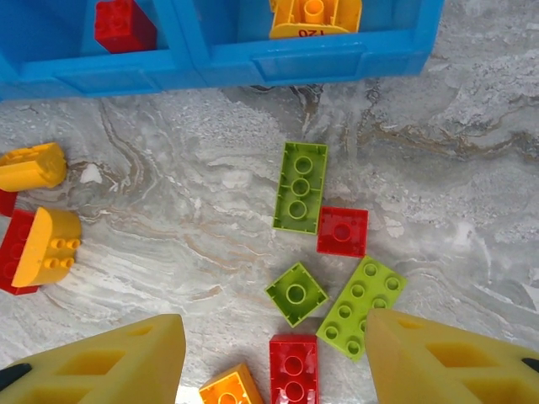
### From the camera's perspective, should a hand pushing the red studs-up brick at <124, 29> sideways toward the gripper start on its right or left side?
Left.

### Sideways bump of the red studs-up brick at <124, 29> with the gripper: leading edge is left or right, camera view?
Left.

